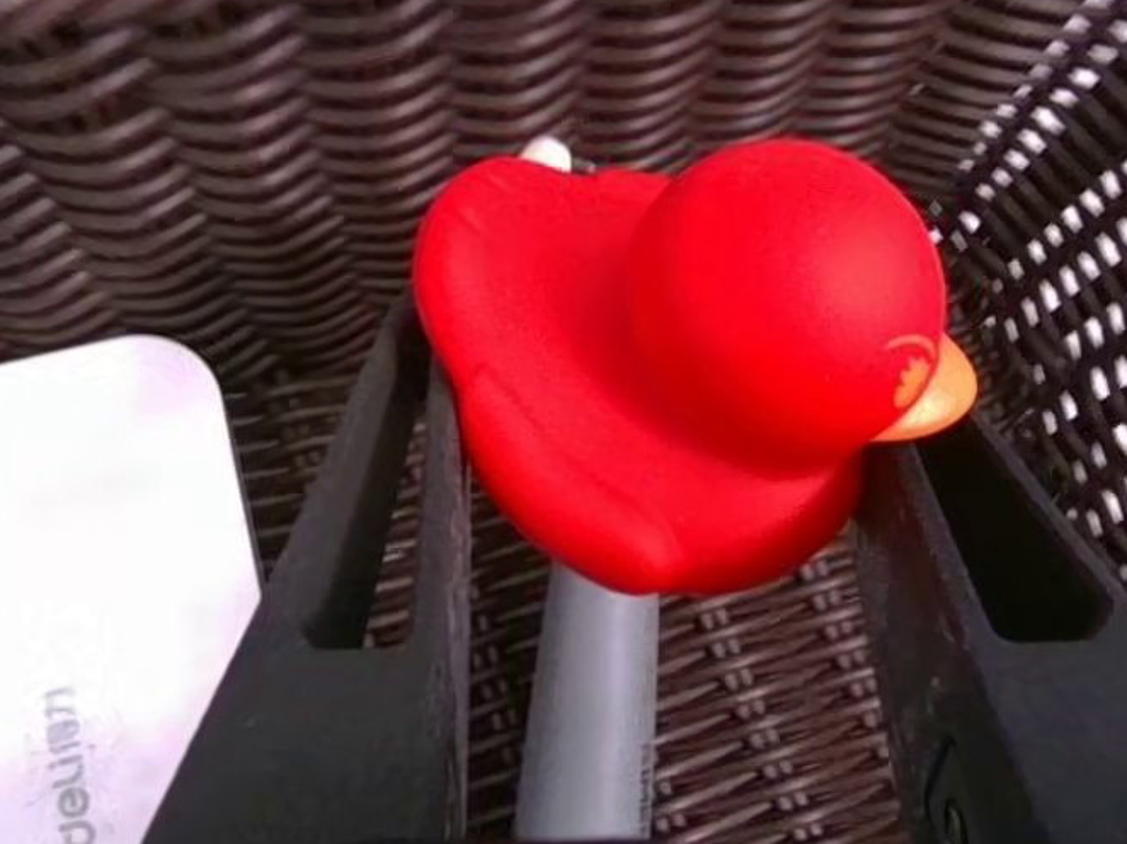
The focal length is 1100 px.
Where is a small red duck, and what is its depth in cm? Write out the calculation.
Location: (686, 324)
Opposite edges: (464, 427), (938, 263)
Span in the image = sqrt((938 - 464)^2 + (427 - 263)^2) = 502 px
Actual span ≈ 4.3 cm
Depth = focal length * actual span / span in the image = 1100 * 4.3 / 502 = 9.4 cm
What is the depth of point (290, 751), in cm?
7.1
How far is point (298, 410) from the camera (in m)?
0.21
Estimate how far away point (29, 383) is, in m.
0.17
